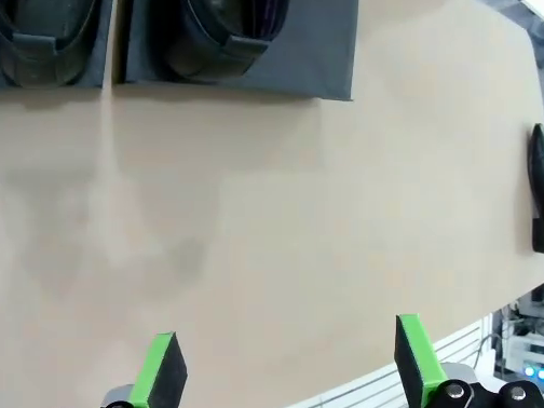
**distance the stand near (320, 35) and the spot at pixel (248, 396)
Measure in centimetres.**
36.8 centimetres

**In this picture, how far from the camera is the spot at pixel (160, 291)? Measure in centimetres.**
34.0 centimetres

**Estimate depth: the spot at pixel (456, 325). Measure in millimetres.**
553 millimetres

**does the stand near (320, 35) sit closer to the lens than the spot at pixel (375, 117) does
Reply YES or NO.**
YES

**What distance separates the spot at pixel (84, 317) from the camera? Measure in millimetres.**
305 millimetres

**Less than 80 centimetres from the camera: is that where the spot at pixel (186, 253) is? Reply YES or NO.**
YES

